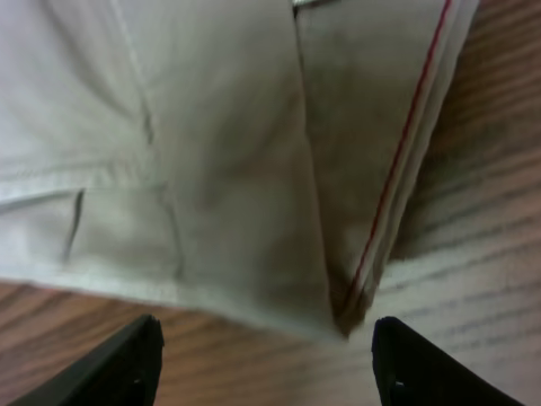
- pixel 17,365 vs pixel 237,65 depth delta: 8.0 cm.
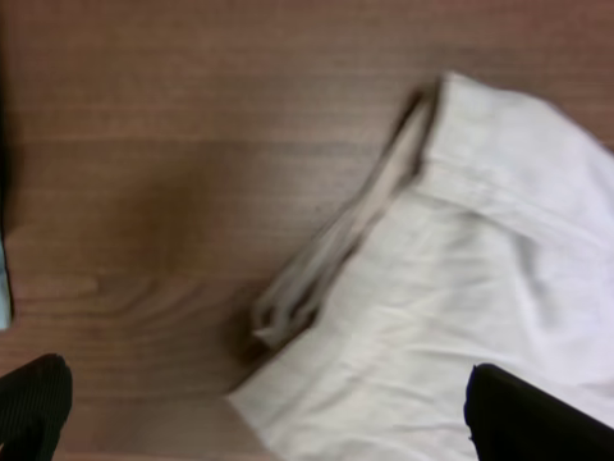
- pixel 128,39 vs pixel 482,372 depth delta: 15.8 cm.
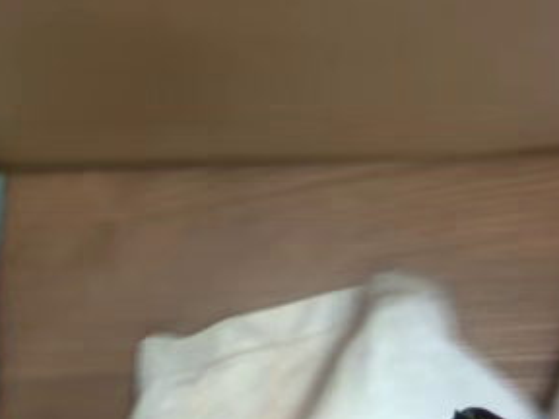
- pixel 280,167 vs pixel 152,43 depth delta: 17.2 cm.
